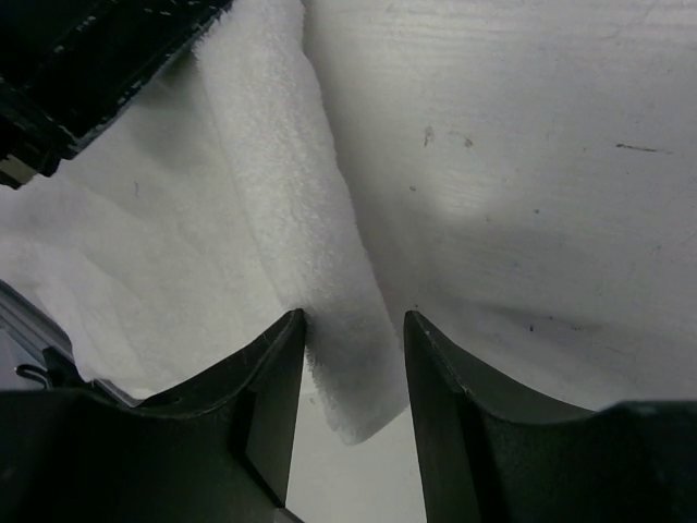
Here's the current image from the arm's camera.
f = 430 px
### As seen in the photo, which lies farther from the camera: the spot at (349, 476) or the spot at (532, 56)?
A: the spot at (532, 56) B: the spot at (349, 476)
B

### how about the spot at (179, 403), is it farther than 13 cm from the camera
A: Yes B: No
B

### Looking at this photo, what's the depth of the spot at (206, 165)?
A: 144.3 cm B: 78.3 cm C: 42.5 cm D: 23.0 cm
D

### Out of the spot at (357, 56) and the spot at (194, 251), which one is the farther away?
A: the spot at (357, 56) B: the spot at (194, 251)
B

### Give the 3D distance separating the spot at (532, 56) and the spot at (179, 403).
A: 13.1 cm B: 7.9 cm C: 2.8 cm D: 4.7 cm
A

